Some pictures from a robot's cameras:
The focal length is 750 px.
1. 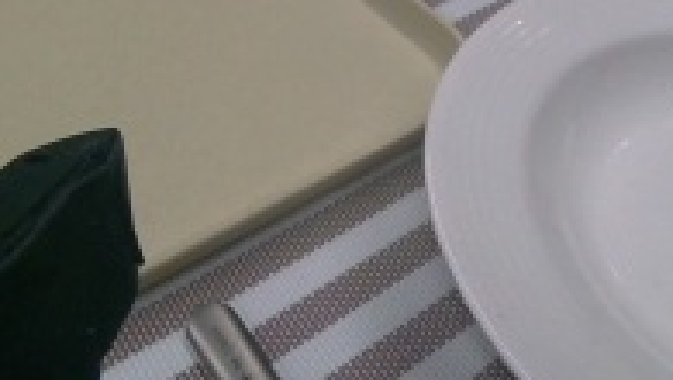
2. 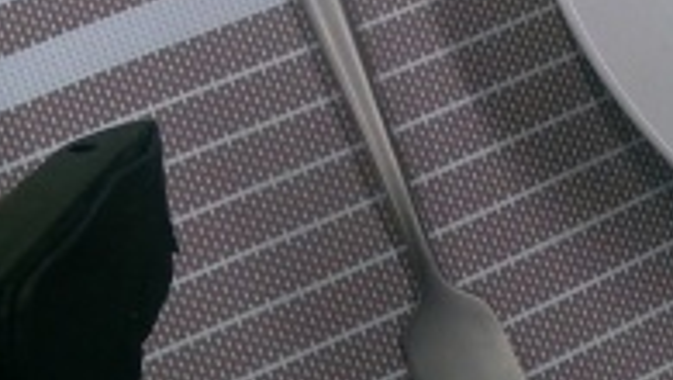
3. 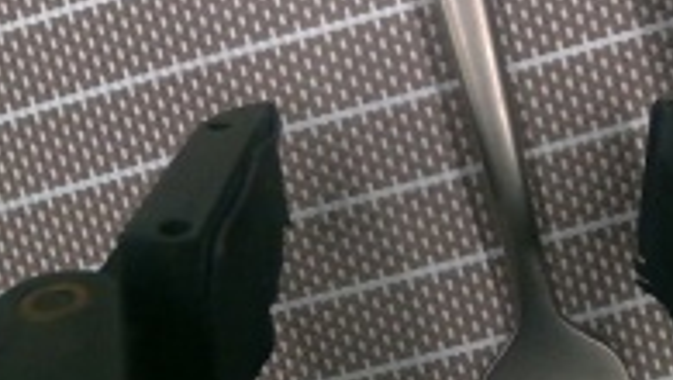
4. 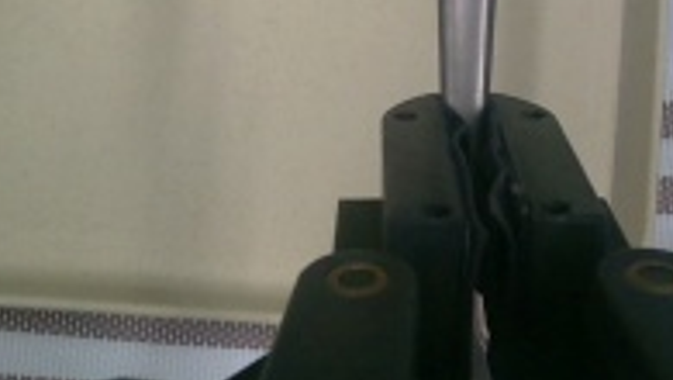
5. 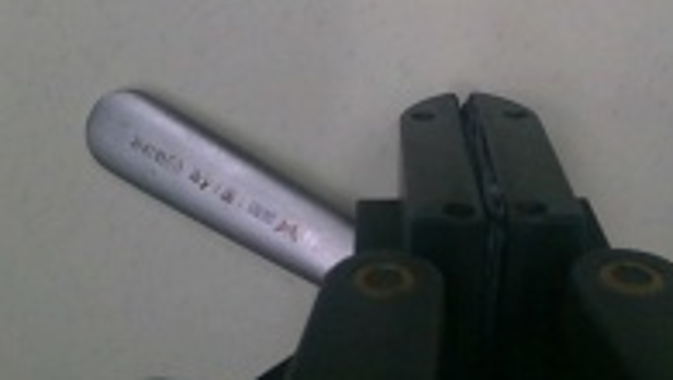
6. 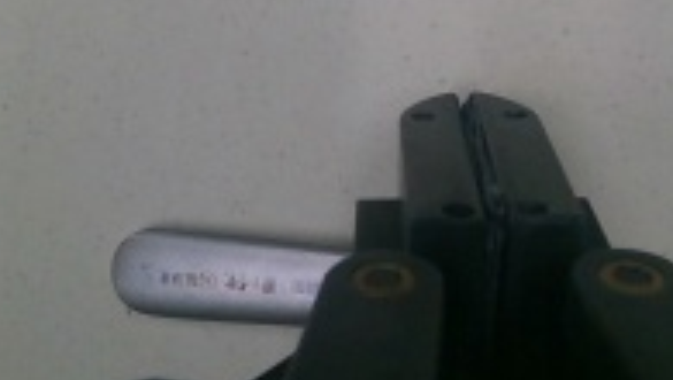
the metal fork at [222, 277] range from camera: 12.0 cm
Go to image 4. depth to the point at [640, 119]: 20.6 cm
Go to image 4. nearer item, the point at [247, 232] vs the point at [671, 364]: the point at [671, 364]
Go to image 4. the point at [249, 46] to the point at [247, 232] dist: 5.1 cm
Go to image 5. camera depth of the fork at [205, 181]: 11.8 cm
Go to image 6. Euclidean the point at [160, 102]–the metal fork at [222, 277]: 2.9 cm
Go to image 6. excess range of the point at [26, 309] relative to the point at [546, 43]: 2.4 cm
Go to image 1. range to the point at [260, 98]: 25.6 cm
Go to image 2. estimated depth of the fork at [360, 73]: 16.9 cm
